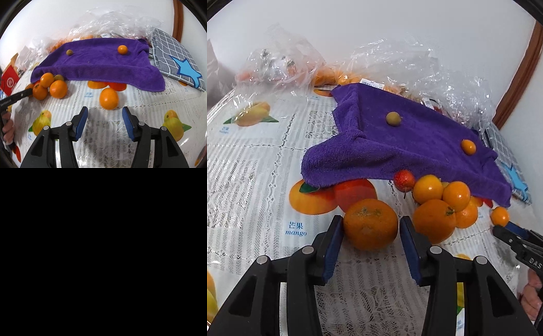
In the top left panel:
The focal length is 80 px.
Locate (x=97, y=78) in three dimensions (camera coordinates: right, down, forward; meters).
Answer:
(-0.015, -0.019, 0.166)

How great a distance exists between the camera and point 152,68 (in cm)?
12.7

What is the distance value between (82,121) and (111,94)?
5.6 centimetres

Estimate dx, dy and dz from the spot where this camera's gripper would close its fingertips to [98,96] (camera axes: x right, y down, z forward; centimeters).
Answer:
(-1.4, -2.1, 1.7)

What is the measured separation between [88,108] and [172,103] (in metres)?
0.167

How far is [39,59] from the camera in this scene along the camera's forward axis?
12.05 inches

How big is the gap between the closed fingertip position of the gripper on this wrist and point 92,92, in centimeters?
4.4

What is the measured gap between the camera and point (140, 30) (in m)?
0.246

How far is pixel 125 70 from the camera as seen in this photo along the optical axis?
0.139m

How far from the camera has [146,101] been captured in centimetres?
12.9

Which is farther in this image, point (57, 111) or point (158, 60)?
point (158, 60)

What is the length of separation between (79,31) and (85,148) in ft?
1.580

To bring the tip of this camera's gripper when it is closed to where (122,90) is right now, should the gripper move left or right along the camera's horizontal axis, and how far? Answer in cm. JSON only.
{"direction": "right", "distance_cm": 3.2}

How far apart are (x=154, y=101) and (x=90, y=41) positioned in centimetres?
31.4

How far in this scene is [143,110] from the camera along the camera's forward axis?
0.119m

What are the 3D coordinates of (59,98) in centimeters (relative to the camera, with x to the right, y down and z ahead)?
(-9.7, 2.3, 14.8)

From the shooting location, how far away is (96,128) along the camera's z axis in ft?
0.354

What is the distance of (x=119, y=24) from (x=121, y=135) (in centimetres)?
42.5

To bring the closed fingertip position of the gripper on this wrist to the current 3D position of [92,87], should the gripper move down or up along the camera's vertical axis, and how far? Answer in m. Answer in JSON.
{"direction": "up", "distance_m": 0.038}

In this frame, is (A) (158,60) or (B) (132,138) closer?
(B) (132,138)

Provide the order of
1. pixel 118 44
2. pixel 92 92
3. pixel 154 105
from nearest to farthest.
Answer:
pixel 154 105 < pixel 92 92 < pixel 118 44

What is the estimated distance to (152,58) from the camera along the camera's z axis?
22.0cm

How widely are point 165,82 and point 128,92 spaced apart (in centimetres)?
10.1

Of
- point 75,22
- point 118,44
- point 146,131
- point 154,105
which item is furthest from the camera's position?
point 75,22

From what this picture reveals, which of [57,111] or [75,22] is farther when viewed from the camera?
[75,22]

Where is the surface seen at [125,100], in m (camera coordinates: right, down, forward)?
(0.037, 0.021, 0.136)

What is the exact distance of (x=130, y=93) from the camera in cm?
14.4
